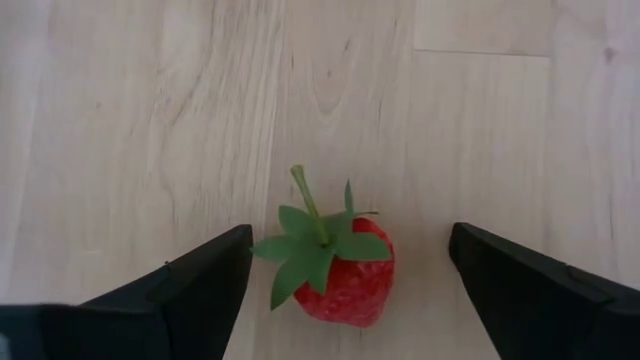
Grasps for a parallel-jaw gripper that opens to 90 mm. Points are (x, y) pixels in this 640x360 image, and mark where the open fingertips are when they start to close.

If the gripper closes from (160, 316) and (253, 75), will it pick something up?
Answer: No

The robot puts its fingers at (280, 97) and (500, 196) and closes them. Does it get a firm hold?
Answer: No

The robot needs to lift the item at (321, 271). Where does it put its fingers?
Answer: [[241, 217], [424, 270]]

